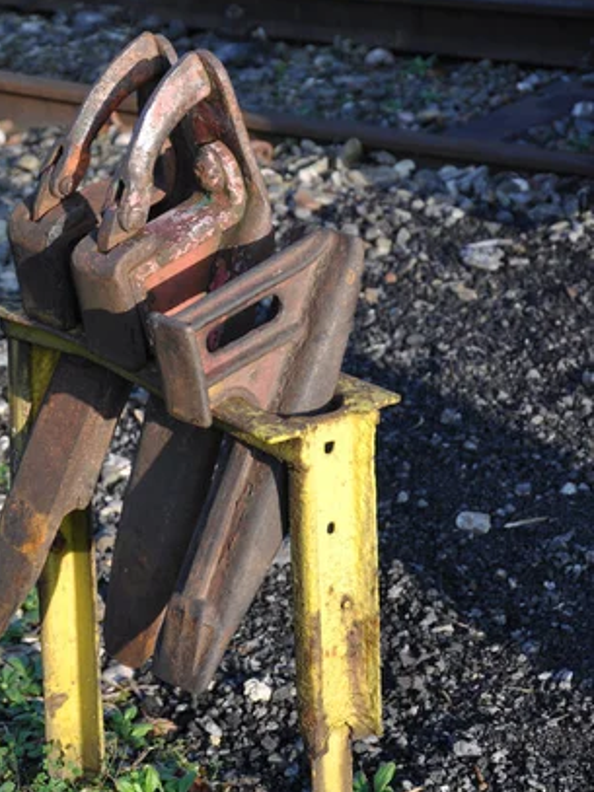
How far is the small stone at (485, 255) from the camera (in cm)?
604.9
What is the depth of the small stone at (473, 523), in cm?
458.6
